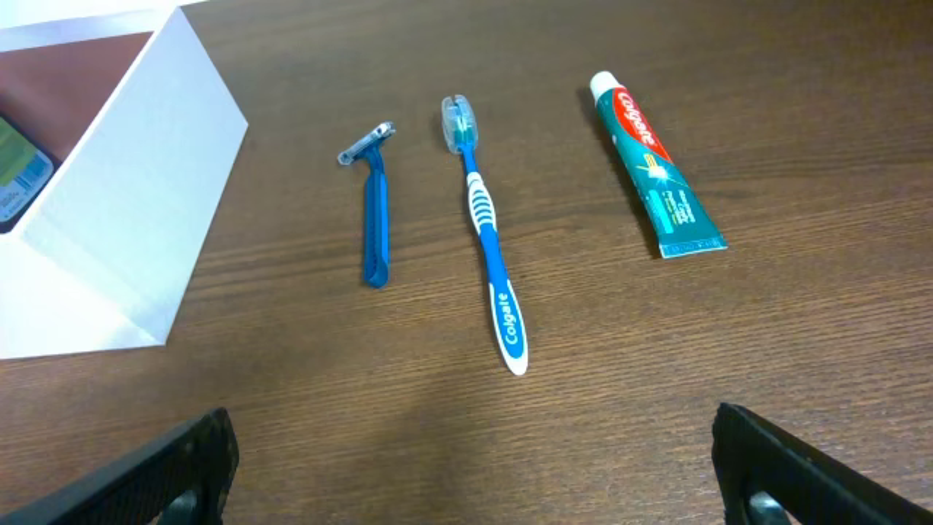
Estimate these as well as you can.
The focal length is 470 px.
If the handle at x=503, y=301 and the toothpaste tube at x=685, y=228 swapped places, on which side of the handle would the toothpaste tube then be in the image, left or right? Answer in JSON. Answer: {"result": "left"}
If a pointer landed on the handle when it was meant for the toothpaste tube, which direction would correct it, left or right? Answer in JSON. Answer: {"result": "right"}
